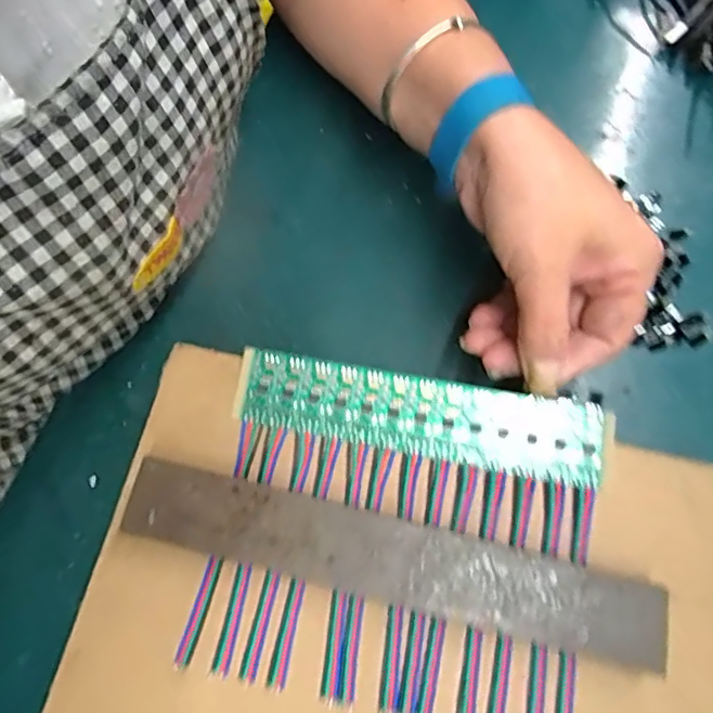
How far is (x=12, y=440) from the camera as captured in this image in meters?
0.366

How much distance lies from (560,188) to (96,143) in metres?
0.180

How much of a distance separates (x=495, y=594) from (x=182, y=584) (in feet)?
0.413

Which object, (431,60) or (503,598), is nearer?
(503,598)

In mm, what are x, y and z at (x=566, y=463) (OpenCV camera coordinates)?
(89, 44, 276)

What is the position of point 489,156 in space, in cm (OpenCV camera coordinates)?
(5.7, -8.7, 26.1)

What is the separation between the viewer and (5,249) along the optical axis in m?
0.212

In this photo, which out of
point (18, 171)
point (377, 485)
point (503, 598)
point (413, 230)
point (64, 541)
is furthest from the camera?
point (413, 230)

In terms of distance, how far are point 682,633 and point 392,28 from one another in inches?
11.47

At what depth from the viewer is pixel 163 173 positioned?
0.816 ft

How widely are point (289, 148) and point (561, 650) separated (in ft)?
0.920

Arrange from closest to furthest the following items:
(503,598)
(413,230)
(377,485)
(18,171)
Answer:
(18,171) → (503,598) → (377,485) → (413,230)

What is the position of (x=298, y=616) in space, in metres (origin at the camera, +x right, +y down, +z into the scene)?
(-0.023, 0.100, 0.263)

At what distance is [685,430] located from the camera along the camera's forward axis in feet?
1.042

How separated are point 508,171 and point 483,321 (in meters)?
0.075

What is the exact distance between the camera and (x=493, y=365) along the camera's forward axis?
11.35 inches

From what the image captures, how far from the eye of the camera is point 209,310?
1.113 ft

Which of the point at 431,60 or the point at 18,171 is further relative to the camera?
the point at 431,60

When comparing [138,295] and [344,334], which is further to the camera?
[344,334]

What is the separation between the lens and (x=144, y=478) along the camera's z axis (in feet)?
0.866

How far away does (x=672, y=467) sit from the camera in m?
0.275

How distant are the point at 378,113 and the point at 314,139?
5.3cm

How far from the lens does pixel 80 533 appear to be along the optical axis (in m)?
0.312
